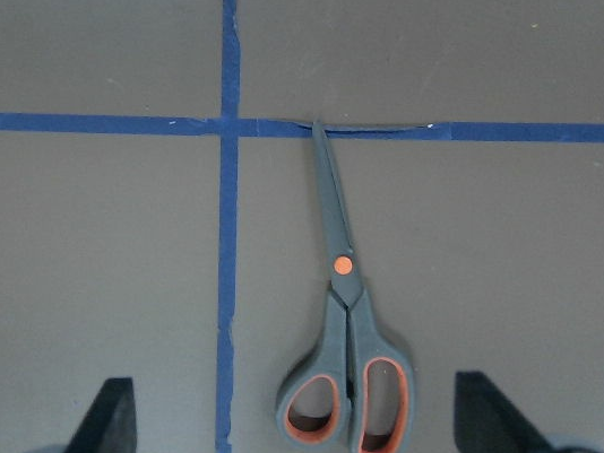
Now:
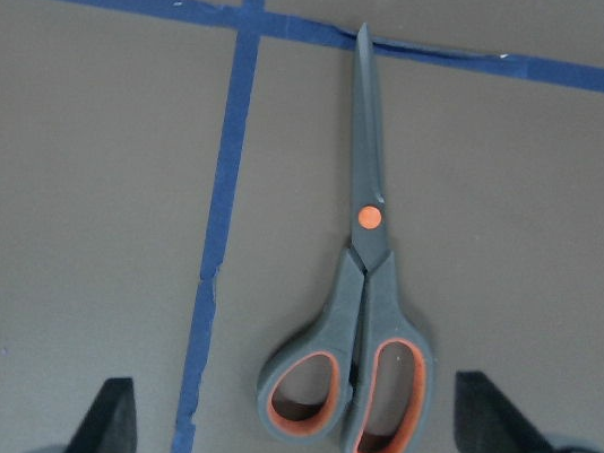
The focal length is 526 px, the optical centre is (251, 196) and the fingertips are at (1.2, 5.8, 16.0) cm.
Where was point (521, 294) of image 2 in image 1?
[476, 309]
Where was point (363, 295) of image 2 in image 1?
[347, 327]
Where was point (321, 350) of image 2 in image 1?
[321, 374]
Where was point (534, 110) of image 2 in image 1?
[462, 162]
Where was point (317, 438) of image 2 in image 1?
[328, 443]
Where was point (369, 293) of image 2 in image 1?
[351, 324]
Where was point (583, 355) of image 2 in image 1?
[536, 353]
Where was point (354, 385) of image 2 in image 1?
[351, 398]
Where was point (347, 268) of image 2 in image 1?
[331, 307]
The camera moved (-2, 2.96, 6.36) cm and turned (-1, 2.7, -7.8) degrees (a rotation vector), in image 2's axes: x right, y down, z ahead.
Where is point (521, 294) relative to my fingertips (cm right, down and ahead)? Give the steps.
In image 1: (476, 309)
Lens distortion: small
Corrected for the turn = (476, 309) rotated by (1, -2.7, 7.8) degrees = (430, 325)
Disparity in x = 430 - 521 = -91 px
Pixels from centre = 430 - 251 = 179 px
Depth = (focal length * move right - pixels from centre * move ahead) / disparity = (526 * (-2) - 179 * 6.36) / (-91) = (-1052 - 1138.44) / (-91) = -2190.44 / (-91) = 24.1 cm
Right of the camera = (x - centre x) * depth / focal length = (521 - 251) * 24.1 / 526 = 12.4 cm
Down from the camera = (y - centre y) * depth / focal length = (294 - 196) * 24.1 / 526 = 4.5 cm
Offset = (right, down, depth) - fingertips = (12.4, 4.5, 24.1) - (1.2, 5.8, 16.0) = (11.2, -1.3, 8.1) cm
Between the fingers? no
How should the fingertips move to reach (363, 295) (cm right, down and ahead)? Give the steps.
In image 1: (347, 327)
Lens distortion: small
Corrected for the turn = (347, 327) rotated by (1, -2.7, 7.8) degrees = (304, 326)
Disparity in x = 304 - 363 = -59 px
Pixels from centre = 304 - 251 = 53 px
Depth = (focal length * move right - pixels from centre * move ahead) / disparity = (526 * (-2) - 53 * 6.36) / (-59) = (-1052 - 337.08) / (-59) = -1389.08 / (-59) = 23.5 cm
Right of the camera = (x - centre x) * depth / focal length = (363 - 251) * 23.5 / 526 = 5.0 cm
Down from the camera = (y - centre y) * depth / focal length = (295 - 196) * 23.5 / 526 = 4.4 cm
Offset = (right, down, depth) - fingertips = (5.0, 4.4, 23.5) - (1.2, 5.8, 16.0) = (3.8, -1.4, 7.5) cm
Between the fingers? no
